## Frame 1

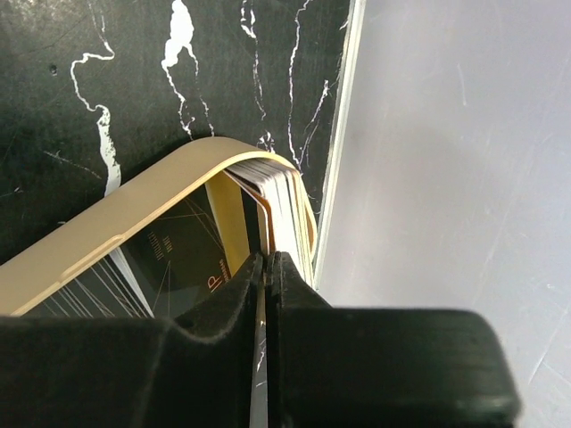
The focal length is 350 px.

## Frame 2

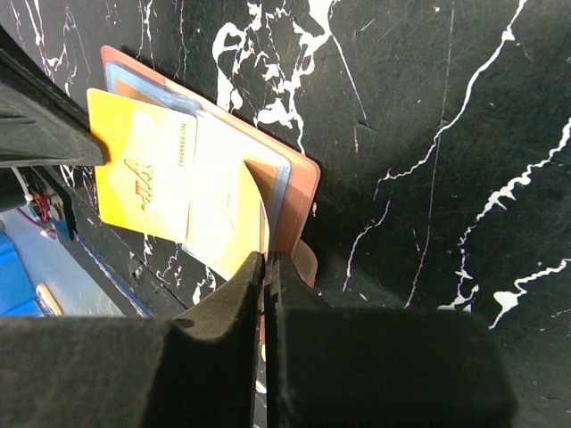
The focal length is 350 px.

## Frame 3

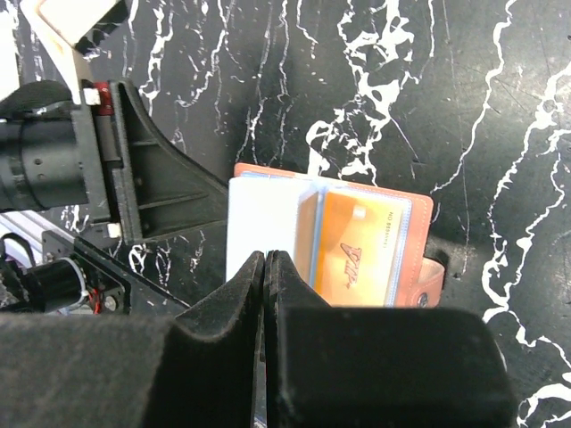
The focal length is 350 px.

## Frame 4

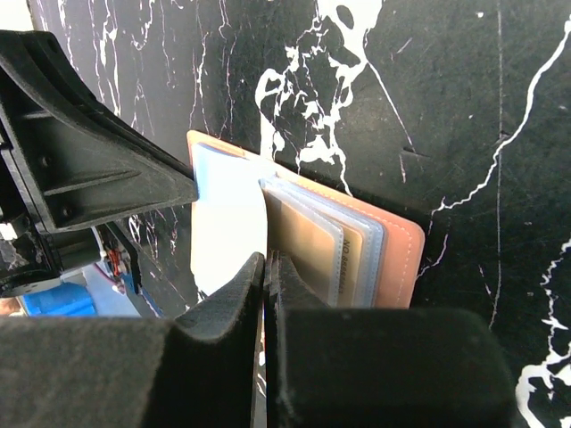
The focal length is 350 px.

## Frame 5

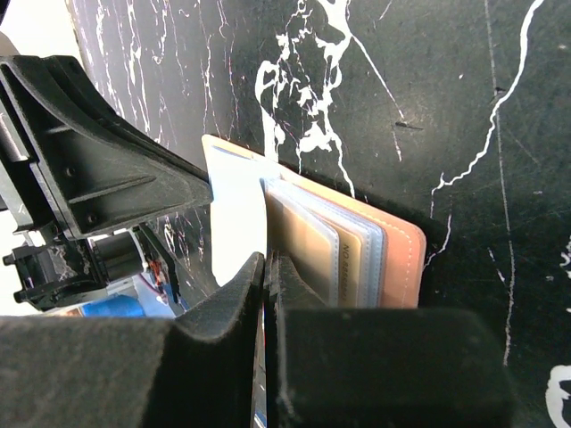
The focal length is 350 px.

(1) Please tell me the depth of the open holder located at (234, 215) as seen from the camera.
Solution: 199 mm.
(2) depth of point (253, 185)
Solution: 173 mm.
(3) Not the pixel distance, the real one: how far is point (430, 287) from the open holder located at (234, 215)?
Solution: 117 mm.
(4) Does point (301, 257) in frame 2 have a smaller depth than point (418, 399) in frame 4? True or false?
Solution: False.
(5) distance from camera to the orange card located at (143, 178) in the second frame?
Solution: 194 mm.
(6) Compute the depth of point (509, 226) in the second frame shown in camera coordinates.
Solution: 109 mm.
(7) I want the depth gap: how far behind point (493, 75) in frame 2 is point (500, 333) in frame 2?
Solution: 28 mm.
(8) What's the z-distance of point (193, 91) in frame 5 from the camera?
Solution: 218 mm.
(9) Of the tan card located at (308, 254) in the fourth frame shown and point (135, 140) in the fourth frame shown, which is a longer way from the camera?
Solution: Point (135, 140) in the fourth frame shown.
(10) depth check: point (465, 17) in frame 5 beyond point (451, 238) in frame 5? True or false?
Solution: False.
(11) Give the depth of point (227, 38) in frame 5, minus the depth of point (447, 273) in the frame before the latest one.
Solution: 50 mm.
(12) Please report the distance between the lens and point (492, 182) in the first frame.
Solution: 217 mm.
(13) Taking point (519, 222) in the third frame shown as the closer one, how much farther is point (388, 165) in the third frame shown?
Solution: 34 mm.
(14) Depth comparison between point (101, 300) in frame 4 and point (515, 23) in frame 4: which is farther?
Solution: Point (101, 300) in frame 4.
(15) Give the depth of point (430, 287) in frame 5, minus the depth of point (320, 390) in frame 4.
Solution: 78 mm.
